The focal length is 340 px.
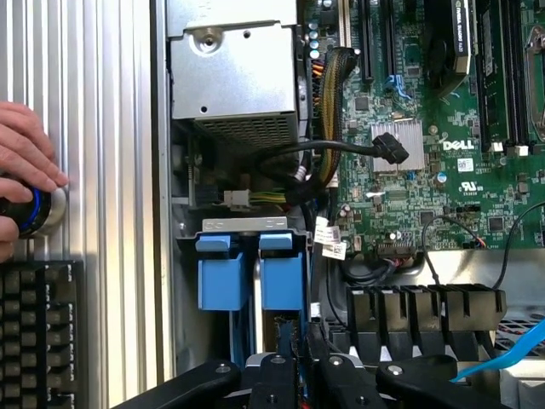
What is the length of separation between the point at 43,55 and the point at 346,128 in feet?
1.11

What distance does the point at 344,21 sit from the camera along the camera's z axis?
29.9 cm

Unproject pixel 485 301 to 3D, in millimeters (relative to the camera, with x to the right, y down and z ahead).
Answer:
(142, 61, 219)

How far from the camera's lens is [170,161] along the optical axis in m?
0.17

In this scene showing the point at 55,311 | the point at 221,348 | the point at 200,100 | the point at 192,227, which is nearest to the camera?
the point at 200,100

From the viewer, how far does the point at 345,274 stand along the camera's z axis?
0.981 feet

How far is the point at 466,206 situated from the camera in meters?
0.29

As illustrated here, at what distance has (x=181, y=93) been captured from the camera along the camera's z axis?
0.557 feet

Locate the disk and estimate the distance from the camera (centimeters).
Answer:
(282, 285), 17.1 centimeters

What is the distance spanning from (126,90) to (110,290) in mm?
212

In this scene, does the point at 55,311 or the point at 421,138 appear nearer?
the point at 421,138

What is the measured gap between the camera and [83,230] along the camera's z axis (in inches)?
13.81

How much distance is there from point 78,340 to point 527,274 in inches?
16.97

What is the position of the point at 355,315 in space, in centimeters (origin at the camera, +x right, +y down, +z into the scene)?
(5.7, 7.3, 22.7)

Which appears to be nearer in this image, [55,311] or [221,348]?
[221,348]

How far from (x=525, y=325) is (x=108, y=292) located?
0.39 metres

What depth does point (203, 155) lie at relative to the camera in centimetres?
20.1

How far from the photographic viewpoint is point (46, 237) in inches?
13.92
